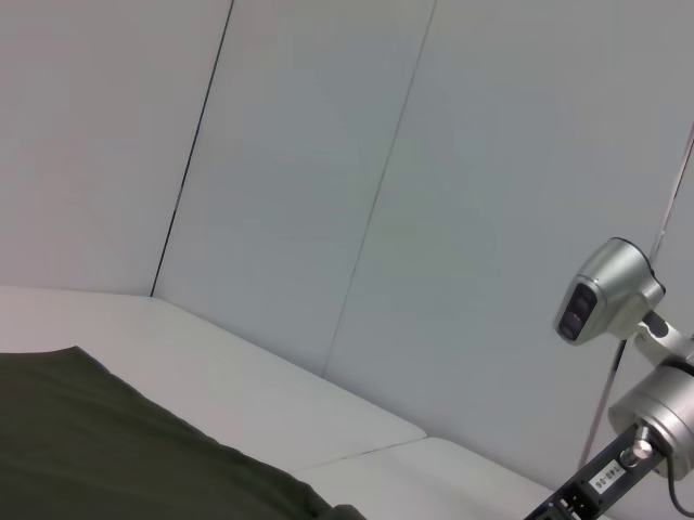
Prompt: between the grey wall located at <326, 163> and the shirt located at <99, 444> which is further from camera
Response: the grey wall

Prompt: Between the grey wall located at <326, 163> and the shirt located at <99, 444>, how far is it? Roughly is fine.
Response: about 564 millimeters

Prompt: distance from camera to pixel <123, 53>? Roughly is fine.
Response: about 969 millimeters

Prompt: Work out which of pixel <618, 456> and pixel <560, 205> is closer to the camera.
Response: pixel <618, 456>

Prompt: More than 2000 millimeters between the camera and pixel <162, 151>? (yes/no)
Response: no

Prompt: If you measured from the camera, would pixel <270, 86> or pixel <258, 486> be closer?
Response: pixel <258, 486>

